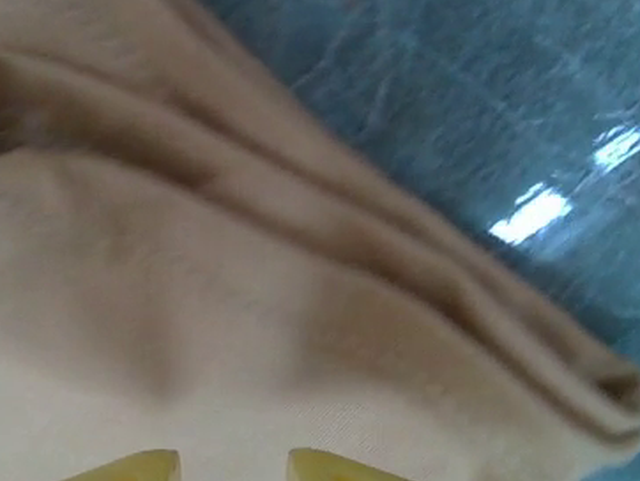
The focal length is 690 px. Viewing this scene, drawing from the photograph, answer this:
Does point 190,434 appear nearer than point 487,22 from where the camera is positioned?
No

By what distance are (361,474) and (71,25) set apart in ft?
0.218

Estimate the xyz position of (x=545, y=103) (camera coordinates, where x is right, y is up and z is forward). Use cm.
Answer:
(2.7, 1.7, 8.8)

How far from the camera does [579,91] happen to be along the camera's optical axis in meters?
0.087

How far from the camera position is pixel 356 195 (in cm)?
9.4

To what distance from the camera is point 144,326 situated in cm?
10.2

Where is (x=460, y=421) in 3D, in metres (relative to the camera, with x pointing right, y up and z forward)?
(0.021, -0.027, 0.108)

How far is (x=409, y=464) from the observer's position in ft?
0.373

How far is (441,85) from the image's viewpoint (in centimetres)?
8.8

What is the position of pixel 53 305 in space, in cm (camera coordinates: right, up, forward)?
(-4.0, -1.0, 9.9)

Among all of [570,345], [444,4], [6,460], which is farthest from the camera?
[6,460]

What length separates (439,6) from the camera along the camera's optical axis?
3.26 inches

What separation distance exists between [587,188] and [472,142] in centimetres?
1.6

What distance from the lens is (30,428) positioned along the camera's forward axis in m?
0.121

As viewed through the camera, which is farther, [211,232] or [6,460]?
[6,460]

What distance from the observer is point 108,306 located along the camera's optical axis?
100 mm

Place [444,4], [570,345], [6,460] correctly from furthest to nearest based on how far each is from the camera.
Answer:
[6,460] → [570,345] → [444,4]

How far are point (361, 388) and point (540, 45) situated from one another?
54mm

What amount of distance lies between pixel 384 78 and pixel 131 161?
3.5 cm

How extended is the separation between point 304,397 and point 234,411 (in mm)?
12

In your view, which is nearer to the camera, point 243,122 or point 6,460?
point 243,122

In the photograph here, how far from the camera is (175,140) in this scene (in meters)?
0.090

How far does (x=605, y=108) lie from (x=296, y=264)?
0.143 ft
